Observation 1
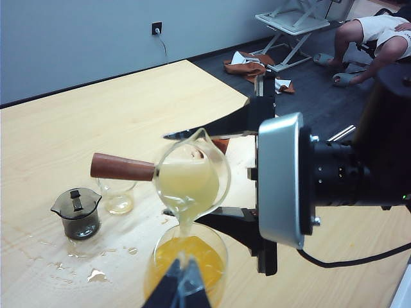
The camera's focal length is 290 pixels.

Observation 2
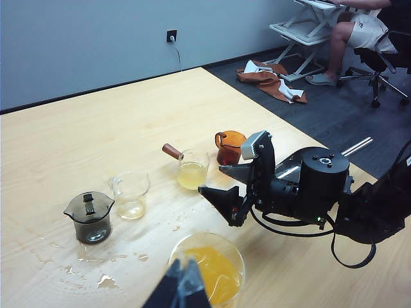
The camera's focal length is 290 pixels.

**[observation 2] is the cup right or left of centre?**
Left.

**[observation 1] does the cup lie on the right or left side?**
Left.

